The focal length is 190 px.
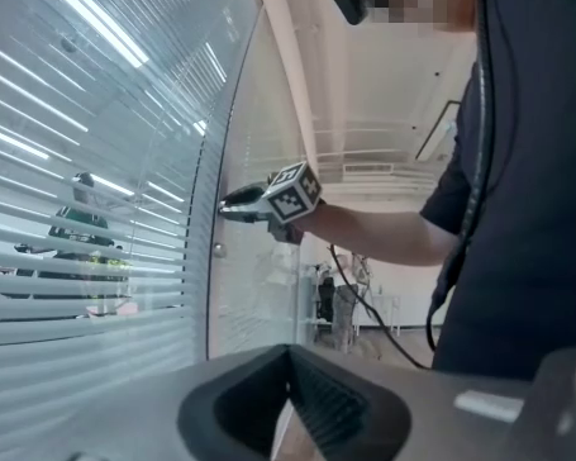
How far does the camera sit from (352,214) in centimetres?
35.0

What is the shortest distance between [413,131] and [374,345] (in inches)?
136.43

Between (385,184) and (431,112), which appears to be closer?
(431,112)

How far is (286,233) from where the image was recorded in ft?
1.292

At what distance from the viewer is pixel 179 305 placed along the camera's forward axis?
290mm

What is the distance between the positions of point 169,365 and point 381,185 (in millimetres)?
3714

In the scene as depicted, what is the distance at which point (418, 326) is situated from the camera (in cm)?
281.2

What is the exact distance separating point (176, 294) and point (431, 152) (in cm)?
323.7

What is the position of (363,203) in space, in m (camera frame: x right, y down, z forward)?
(1.549, -0.570, 3.810)

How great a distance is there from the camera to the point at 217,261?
370 mm

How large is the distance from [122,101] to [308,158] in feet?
7.125

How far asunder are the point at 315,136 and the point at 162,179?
3381mm

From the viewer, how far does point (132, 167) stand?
220mm

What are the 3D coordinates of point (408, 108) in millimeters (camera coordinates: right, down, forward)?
(1740, -1793, 2332)

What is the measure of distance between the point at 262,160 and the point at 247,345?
25.57 inches

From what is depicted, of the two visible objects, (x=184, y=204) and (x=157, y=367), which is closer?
(x=157, y=367)

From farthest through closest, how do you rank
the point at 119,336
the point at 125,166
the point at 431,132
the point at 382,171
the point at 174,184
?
1. the point at 382,171
2. the point at 431,132
3. the point at 174,184
4. the point at 125,166
5. the point at 119,336

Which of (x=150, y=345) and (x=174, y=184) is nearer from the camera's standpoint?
(x=150, y=345)

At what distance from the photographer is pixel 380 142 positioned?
309.6cm

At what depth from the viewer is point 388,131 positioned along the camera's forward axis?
9.272 ft

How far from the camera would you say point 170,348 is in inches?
10.03

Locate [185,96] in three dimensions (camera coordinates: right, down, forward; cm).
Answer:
(-19.7, -27.1, 31.4)

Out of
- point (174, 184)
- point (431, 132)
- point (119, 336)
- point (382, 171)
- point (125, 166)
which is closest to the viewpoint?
point (119, 336)
